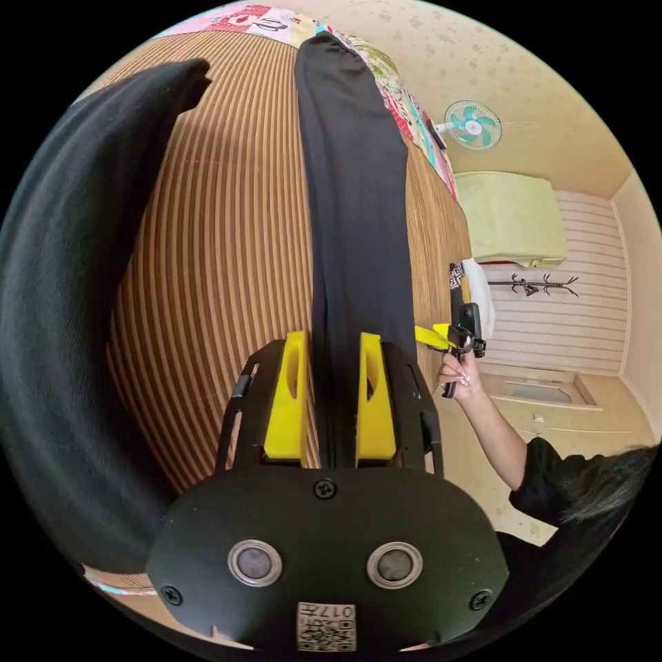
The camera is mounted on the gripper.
How much further from the camera does the point at (x=493, y=274) appear to be than the point at (x=486, y=215), in m? 0.40 m
depth from camera for the point at (x=483, y=221)
[m] 1.43 m
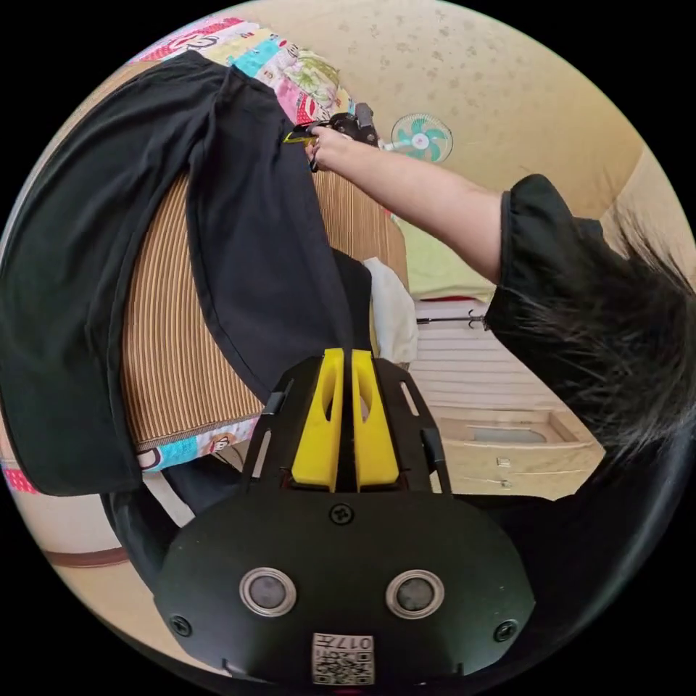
How much further from the camera does the point at (x=472, y=419) appear to be than the point at (x=444, y=254), in m? 0.45 m
depth from camera for the point at (x=462, y=294)
[m] 1.91 m
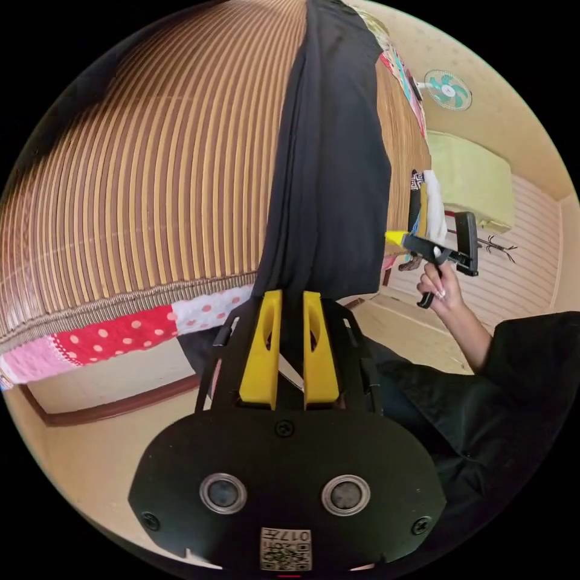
depth from camera for the point at (x=153, y=393)
[m] 0.69 m
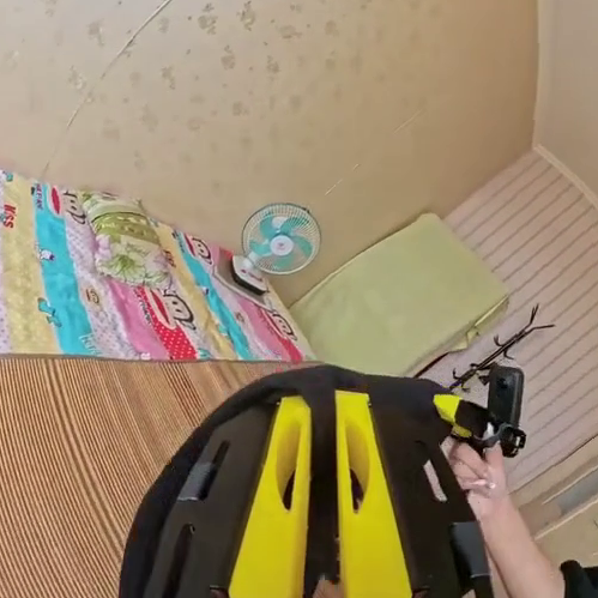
depth from camera for the point at (x=537, y=460)
[m] 2.09 m
